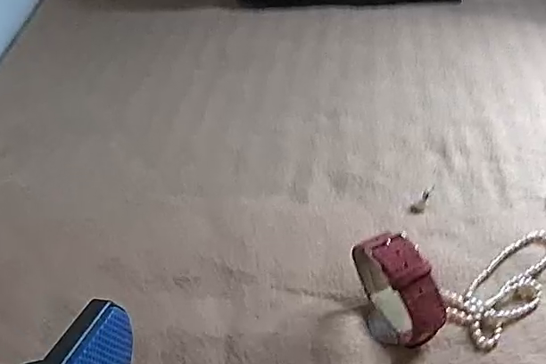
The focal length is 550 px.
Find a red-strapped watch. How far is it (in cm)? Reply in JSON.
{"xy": [406, 304], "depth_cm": 23.6}
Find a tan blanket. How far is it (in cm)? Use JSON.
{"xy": [169, 151], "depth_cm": 36.9}
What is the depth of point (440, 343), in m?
0.266
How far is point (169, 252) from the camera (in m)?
0.305
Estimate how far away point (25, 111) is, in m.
0.399
